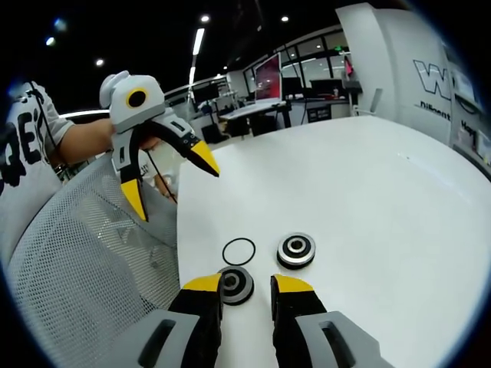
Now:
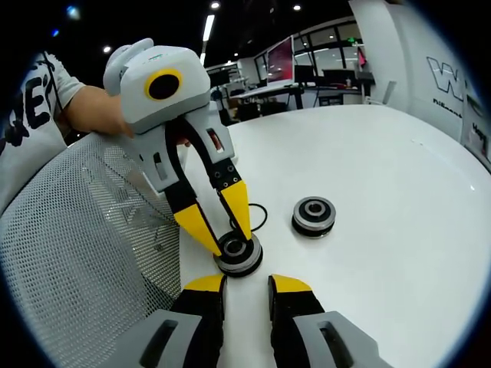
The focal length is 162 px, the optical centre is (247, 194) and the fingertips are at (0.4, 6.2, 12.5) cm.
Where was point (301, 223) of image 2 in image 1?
[285, 259]
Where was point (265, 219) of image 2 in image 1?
[253, 253]
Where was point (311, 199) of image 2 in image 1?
[293, 236]
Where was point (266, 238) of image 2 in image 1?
[255, 271]
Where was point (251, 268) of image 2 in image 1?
[244, 297]
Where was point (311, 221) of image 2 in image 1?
[293, 258]
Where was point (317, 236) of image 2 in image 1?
[300, 268]
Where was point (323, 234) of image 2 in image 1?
[306, 266]
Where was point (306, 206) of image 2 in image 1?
[288, 243]
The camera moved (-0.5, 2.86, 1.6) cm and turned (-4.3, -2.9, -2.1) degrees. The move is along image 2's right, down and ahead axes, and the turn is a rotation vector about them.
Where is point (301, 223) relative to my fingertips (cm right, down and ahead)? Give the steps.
Match in image 1: (285, 259)
Lens distortion: too large to triangulate
Estimated depth ≈ 13.6 cm
Right of the camera ≈ 4.8 cm
Down from the camera ≈ 2.6 cm
Offset = (right, down, depth) − fingertips = (4.8, 2.6, 13.6) − (0.4, 6.2, 12.5) = (4.4, -3.6, 1.1) cm
Between the fingers? no
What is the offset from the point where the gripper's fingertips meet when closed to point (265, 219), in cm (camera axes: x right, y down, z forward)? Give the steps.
Match in image 1: (253, 253)
Lens distortion: too large to triangulate
Estimated depth ≈ 17.0 cm
Right of the camera = (x − centre x) × depth ÷ focal length = (265 − 247) × 17.0 ÷ 162 = 1.9 cm
Down from the camera = (y − centre y) × depth ÷ focal length = (219 − 194) × 17.0 ÷ 162 = 2.6 cm
Offset = (right, down, depth) − fingertips = (1.9, 2.6, 17.0) − (0.4, 6.2, 12.5) = (1.5, -3.6, 4.5) cm
Between the fingers? no
